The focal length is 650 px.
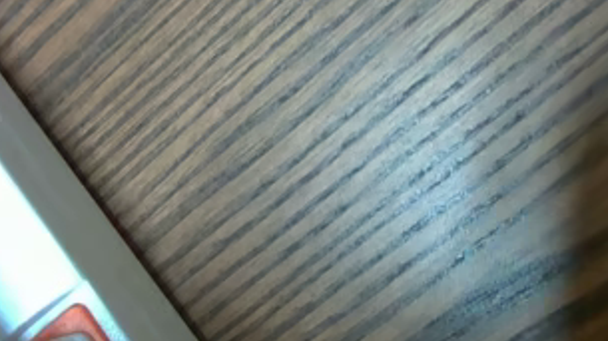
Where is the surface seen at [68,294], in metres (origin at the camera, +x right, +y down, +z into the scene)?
(-0.040, 0.021, 0.113)

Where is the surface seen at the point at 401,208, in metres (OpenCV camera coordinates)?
(0.017, 0.007, 0.112)

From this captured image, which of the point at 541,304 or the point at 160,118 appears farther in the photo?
the point at 160,118

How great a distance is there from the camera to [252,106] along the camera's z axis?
122 millimetres

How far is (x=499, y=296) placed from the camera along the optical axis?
0.347 feet

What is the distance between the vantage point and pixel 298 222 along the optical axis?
0.390 ft

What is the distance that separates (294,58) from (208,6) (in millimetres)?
21

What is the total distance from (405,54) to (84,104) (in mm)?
68

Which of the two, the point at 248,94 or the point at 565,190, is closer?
the point at 565,190

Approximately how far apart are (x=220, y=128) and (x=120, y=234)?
0.030 meters

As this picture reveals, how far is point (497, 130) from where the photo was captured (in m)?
0.106

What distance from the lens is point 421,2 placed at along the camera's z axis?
0.111 m

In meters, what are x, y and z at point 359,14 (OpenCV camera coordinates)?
(0.010, -0.028, 0.115)

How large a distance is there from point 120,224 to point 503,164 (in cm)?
7.6

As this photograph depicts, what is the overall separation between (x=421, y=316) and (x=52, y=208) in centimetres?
7.0

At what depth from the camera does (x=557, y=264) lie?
10.3 cm

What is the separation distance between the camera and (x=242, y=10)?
0.405 feet

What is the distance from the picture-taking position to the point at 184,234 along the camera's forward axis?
12.7cm

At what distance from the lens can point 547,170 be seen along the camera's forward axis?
103 mm

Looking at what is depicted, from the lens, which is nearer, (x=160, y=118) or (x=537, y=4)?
(x=537, y=4)
